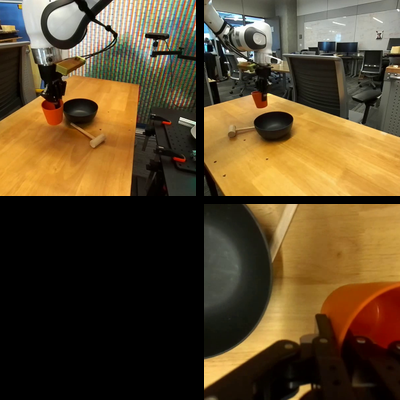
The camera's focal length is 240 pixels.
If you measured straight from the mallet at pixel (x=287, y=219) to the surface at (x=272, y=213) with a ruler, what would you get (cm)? Around 2.2 centimeters.
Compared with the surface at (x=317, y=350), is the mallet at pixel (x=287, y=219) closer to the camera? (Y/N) N.
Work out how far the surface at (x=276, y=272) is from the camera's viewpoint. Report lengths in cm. Around 27.4 centimeters.
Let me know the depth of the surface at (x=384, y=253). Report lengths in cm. Around 27.3 centimeters.
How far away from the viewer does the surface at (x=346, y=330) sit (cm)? Around 13.6 centimeters.
